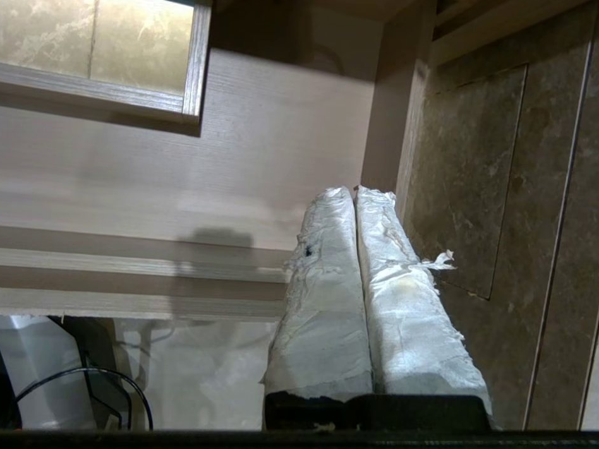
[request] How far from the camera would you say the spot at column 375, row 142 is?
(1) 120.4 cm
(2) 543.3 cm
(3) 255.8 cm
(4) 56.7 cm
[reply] 4
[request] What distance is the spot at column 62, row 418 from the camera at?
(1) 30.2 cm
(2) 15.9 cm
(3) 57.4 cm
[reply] 3
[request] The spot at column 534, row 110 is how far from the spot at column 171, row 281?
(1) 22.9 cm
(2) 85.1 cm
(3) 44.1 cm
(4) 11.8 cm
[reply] 3
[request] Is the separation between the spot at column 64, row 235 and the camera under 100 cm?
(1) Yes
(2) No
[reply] 1
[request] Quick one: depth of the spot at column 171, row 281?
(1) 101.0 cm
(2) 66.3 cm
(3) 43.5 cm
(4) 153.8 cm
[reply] 3
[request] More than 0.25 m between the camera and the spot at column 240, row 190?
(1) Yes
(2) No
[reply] 1
